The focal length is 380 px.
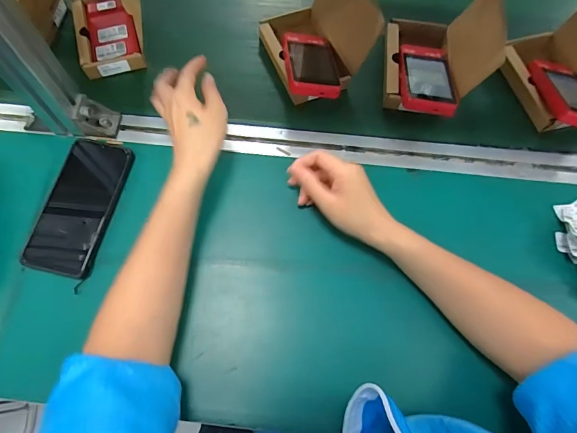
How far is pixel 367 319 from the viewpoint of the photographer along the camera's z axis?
0.433 meters

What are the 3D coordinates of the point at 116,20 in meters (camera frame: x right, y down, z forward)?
(-0.259, -0.293, 0.543)

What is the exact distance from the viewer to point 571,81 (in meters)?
0.538

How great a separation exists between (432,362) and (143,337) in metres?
0.291

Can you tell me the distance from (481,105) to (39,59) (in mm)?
538

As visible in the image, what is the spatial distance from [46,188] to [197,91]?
0.215 metres

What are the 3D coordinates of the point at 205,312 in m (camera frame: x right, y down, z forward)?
(-0.091, 0.103, 0.405)

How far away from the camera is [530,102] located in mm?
525

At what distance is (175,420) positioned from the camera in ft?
1.038

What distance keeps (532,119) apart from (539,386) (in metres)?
0.357

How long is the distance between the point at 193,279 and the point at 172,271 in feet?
0.200

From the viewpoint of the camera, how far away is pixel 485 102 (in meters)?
0.533

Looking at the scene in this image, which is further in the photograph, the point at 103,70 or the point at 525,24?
the point at 525,24

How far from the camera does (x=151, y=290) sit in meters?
0.332

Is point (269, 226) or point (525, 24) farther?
point (525, 24)

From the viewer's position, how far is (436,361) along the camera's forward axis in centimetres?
40.7

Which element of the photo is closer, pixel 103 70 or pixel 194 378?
pixel 194 378

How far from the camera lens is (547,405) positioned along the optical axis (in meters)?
0.315

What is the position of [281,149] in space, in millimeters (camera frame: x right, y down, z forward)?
(-11, -85, 481)

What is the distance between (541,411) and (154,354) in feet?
1.040

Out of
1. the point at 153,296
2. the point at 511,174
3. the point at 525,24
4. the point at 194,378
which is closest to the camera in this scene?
the point at 153,296

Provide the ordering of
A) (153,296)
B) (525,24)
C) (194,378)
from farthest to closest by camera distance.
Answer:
(525,24) → (194,378) → (153,296)

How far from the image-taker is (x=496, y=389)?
38.0 centimetres
